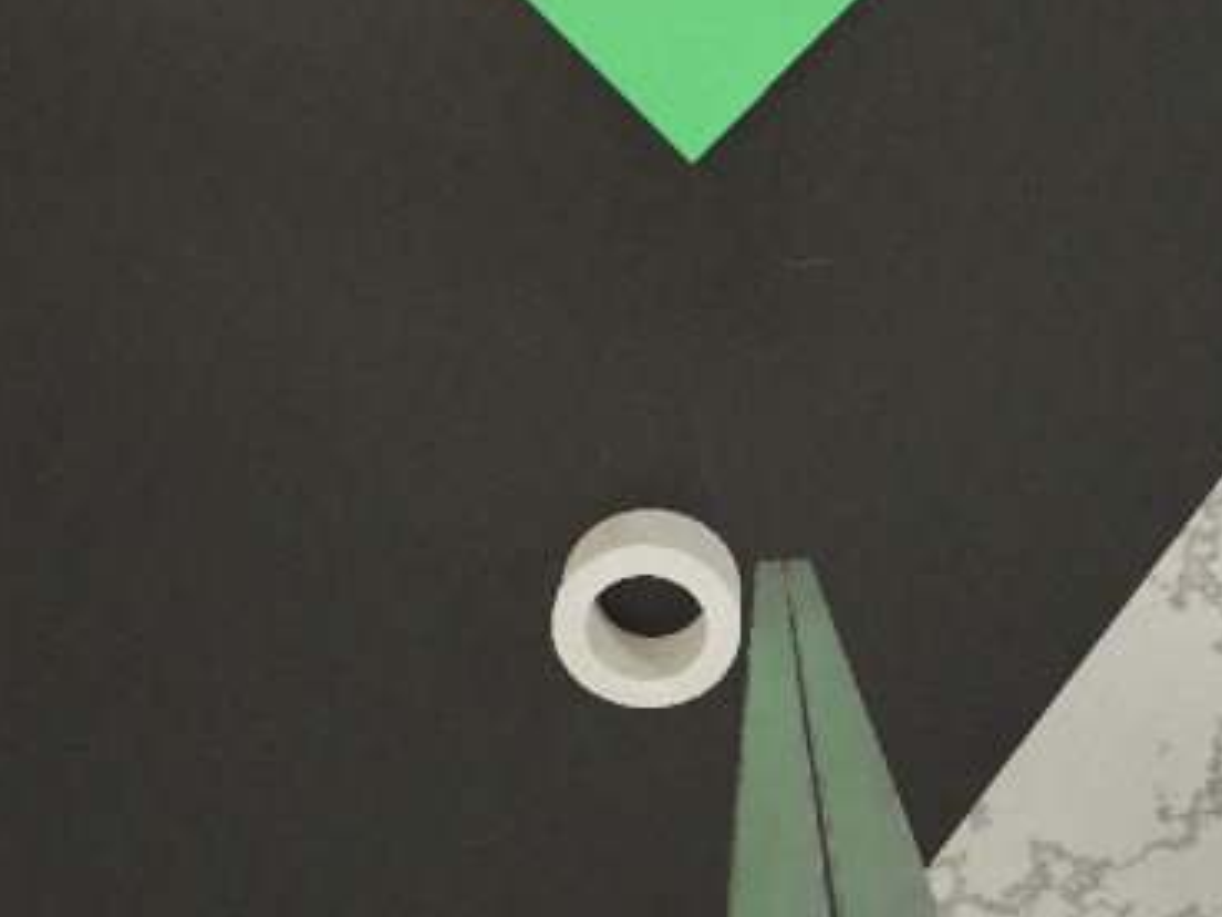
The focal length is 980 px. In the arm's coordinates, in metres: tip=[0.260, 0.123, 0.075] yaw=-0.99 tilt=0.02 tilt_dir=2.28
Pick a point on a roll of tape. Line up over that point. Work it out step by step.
Roll of tape: pixel (639, 656)
Going straight down, the gripper lands at: (766, 417)
Offset right in the image ≈ -0.036 m
Offset up in the image ≈ -0.066 m
Image right, in the arm's axes = (cos(yaw), sin(yaw)) = (cos(-0.99), sin(-0.99)) = (0.549, -0.836)
Image up, in the arm's axes = (-sin(yaw), cos(yaw)) = (0.836, 0.549)
Move = offset right * image right + offset up * image up = -0.036 * (0.549, -0.836) + (-0.066) * (0.836, 0.549) = (-0.075, -0.006) m
New position = tip + move = (0.260, 0.123) + (-0.075, -0.006) = (0.185, 0.117) m
Length of the move = sqrt((-0.075)^2 + (-0.006)^2) = 0.075 m
Lined up already (within 0.02 m)? 0.075 >= 0.02, so no
